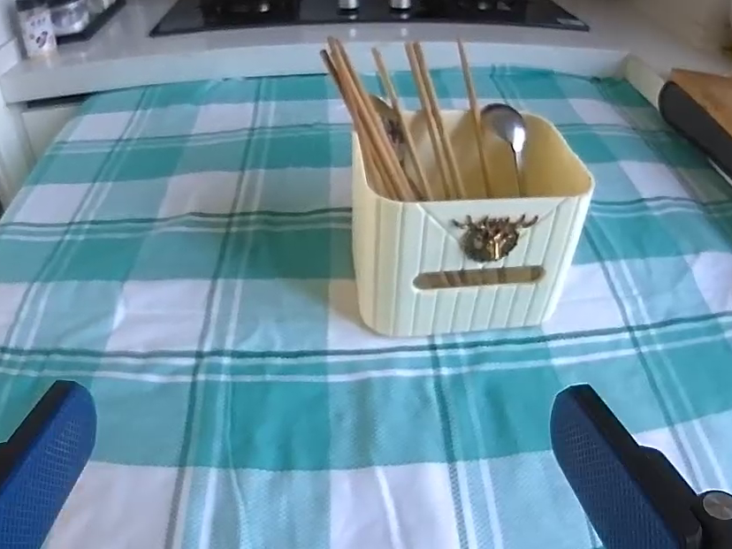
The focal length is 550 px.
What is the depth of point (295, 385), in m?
0.372
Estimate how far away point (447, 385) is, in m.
0.366
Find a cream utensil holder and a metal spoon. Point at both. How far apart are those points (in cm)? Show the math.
Cream utensil holder: pixel (479, 263), depth ≈ 35.8 cm
Metal spoon: pixel (499, 118), depth ≈ 41.7 cm
Offset in the image plane ≈ 11.8 cm
Depth offset = 41.7 − 35.8 = 5.9 cm
Distance = √(offset in the image plane² + depth offset²) = √(11.8² + 5.9²) = 13.2 cm
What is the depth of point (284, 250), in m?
0.486
